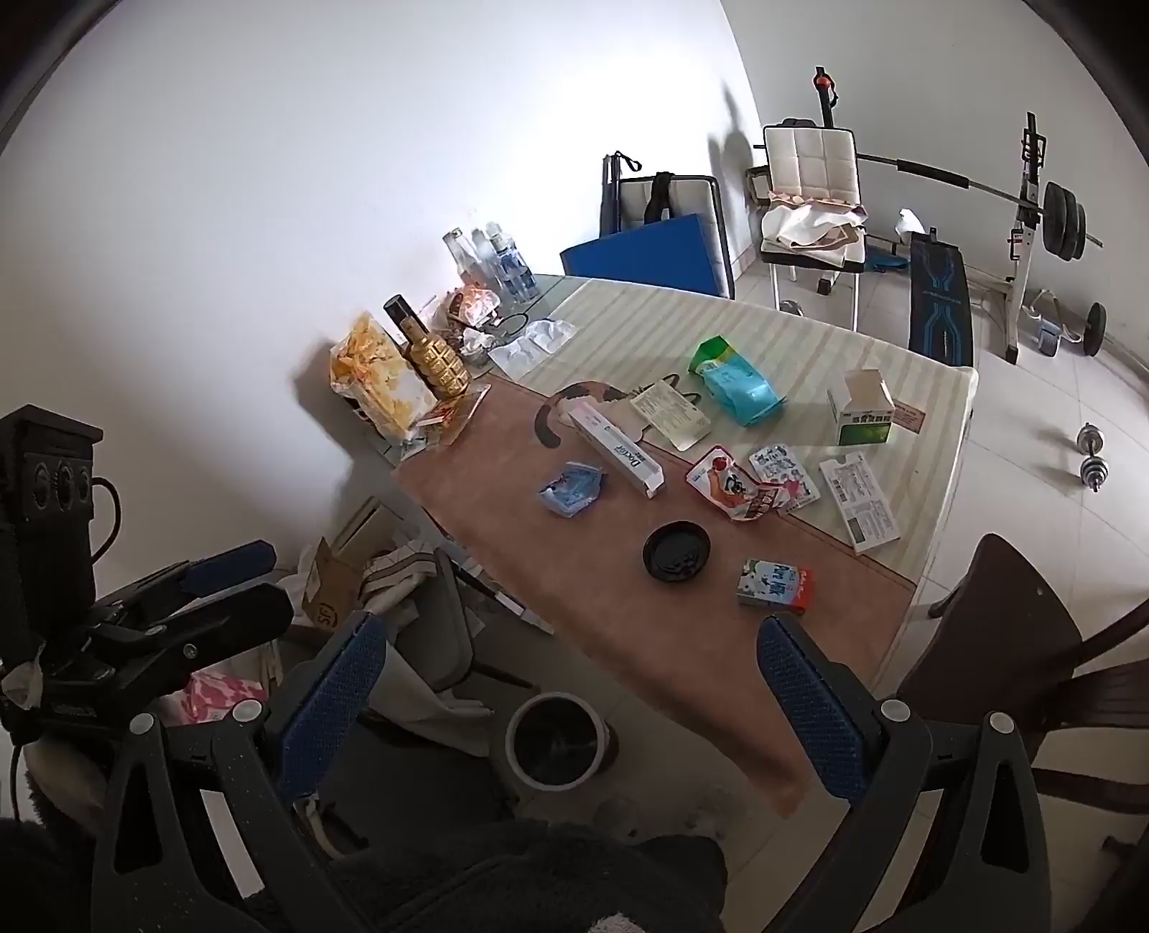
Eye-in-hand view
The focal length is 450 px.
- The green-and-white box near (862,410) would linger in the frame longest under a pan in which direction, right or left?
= right
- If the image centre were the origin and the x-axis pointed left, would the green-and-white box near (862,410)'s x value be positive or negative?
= negative
